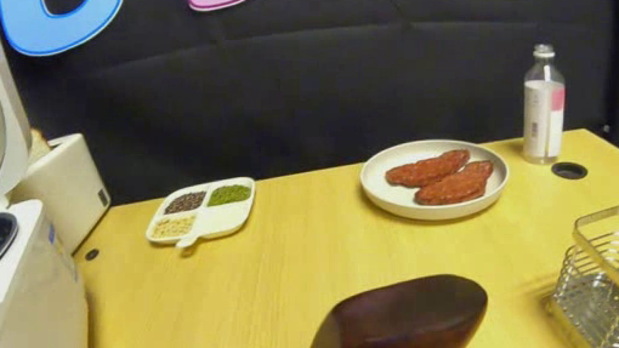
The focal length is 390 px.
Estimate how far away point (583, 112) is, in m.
0.82
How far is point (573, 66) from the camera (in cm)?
75.8
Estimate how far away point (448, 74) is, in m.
0.71
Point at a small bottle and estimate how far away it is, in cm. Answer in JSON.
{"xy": [540, 84], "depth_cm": 49.6}
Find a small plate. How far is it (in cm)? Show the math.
Position in the image: (416, 153)
Endpoints: (361, 180), (506, 180)
Apparent size = 506 - 361 = 145 px
True size ≈ 21.2 cm
Depth = focal length × true size / apparent size = 390 × 21.2 / 145 = 57.0 cm
